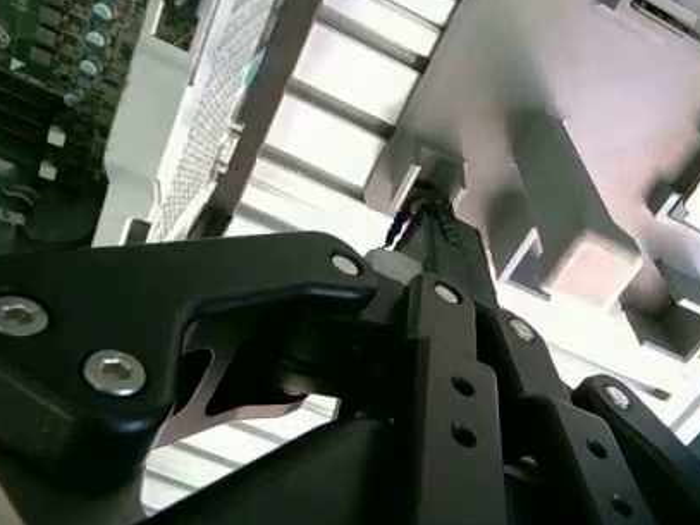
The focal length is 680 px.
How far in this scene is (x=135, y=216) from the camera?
0.747ft

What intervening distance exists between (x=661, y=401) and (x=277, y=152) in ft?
0.972

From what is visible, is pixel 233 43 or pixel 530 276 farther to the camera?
pixel 530 276

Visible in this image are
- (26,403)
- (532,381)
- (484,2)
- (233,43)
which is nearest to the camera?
(26,403)

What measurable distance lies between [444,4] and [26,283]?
11.43 inches

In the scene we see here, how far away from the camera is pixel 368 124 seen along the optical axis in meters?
0.365

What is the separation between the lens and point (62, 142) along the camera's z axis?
34.5 cm

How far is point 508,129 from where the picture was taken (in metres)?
0.353

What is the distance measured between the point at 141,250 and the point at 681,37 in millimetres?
286

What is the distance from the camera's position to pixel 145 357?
0.264 feet

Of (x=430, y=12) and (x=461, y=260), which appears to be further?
(x=430, y=12)

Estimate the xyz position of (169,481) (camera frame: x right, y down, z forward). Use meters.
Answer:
(-0.133, 0.161, 0.504)

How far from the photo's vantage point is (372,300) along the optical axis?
11.9 cm

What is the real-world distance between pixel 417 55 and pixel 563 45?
72 mm

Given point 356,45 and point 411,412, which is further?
point 356,45

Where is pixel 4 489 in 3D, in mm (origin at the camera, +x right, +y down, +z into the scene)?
(-36, 24, 72)

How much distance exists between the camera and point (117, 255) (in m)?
0.095

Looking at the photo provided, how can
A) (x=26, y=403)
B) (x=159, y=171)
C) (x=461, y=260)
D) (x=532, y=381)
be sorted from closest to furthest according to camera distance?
1. (x=26, y=403)
2. (x=532, y=381)
3. (x=461, y=260)
4. (x=159, y=171)

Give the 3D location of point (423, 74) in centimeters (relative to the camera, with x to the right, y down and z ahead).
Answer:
(3.7, -9.4, 34.4)

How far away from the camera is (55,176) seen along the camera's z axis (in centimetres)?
36.0

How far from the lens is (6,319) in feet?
0.255

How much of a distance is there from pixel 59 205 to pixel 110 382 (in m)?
0.314

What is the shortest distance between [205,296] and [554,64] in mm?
288
